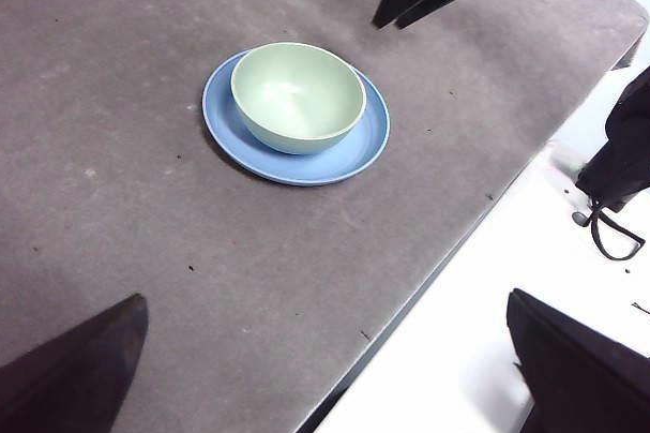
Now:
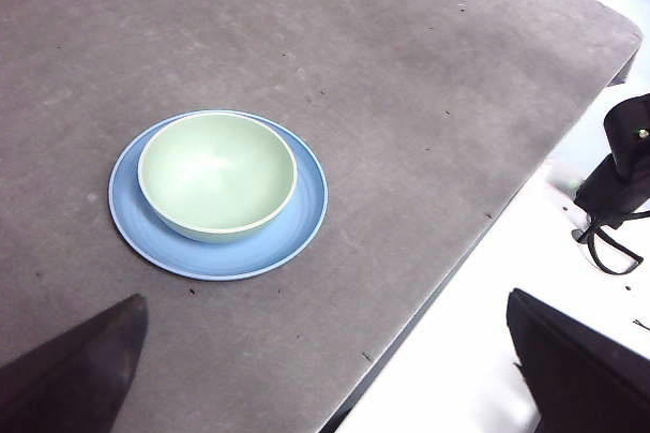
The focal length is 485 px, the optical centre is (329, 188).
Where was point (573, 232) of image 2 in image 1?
[574, 215]
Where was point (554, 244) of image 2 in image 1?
[554, 227]
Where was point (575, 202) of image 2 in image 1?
[577, 185]
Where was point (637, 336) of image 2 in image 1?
[636, 319]
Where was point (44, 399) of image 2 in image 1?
on the gripper
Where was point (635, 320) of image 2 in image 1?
[634, 303]
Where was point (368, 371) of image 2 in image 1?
[367, 348]
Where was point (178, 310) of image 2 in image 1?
[177, 286]
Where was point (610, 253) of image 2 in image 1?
[612, 237]
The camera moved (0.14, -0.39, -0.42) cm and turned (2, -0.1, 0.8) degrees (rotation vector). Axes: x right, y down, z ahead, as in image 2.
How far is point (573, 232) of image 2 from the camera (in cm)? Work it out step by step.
In image 1: (574, 215)
Lens distortion: small
With the camera's turn undone = (574, 215) rotated by (-2, 0.1, -0.8) degrees = (576, 229)
Disparity in x = 576 - 573 = 3 px, too small to triangulate
Depth: about 55.1 cm
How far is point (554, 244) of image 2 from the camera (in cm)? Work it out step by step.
In image 1: (554, 227)
Lens distortion: small
With the camera's turn undone = (554, 227) rotated by (-2, 0.1, -0.8) degrees = (556, 241)
Disparity in y = 241 - 244 = -3 px, too small to triangulate
Depth: about 53.5 cm
